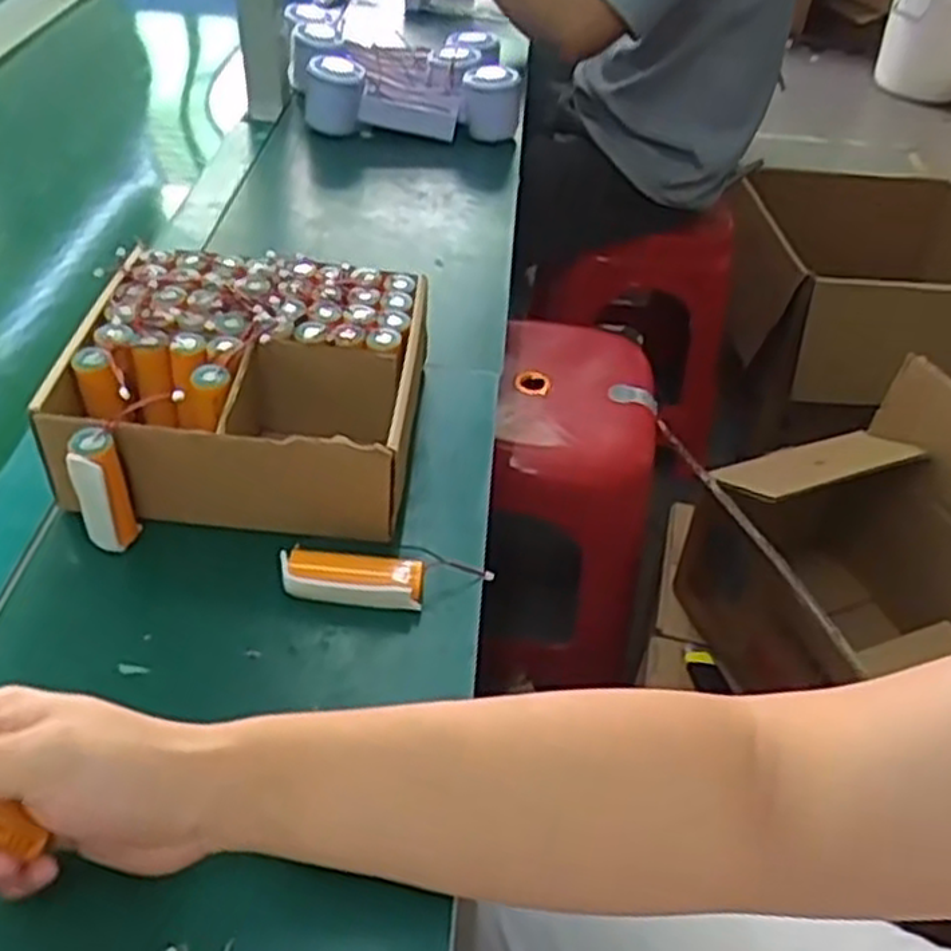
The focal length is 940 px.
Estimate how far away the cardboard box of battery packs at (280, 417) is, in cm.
56.4
